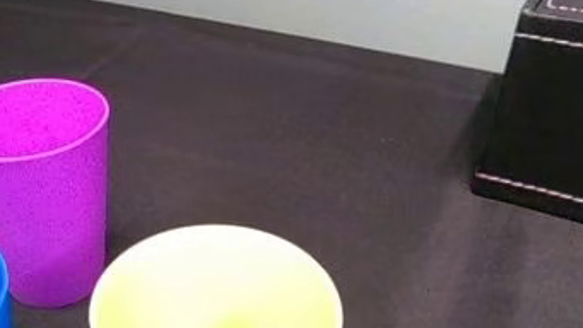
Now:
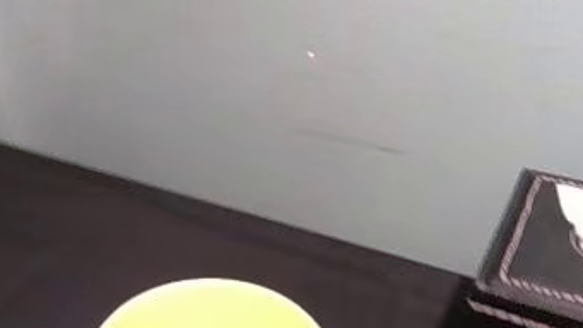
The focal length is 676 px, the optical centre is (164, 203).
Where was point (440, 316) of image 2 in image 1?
[476, 102]
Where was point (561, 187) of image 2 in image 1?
out of view
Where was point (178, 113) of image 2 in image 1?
out of view
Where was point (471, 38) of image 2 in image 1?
out of view
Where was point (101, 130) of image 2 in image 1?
out of view
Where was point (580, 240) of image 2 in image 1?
out of view
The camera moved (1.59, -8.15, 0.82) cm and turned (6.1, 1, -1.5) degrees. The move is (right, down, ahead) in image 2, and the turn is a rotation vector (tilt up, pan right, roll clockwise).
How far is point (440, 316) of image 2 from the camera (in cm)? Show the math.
In image 1: (476, 102)
Lens distortion: small
Without the rotation = (476, 102) rotated by (-6.1, -1, 1.5) degrees = (460, 183)
Parallax in y = 183 - 316 = -133 px
Pixels from centre = 183 - 203 = -20 px
Depth = (focal length * move down - pixels from centre * move ahead) / parallax = (676 * (-8.15) - (-20) * 0.82) / (-133) = (-5509.4 - (-16.4)) / (-133) = -5493 / (-133) = 41.3 cm
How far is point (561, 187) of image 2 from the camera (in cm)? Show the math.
In image 1: out of view, so can't triangulate
Depth ~ 31.5 cm
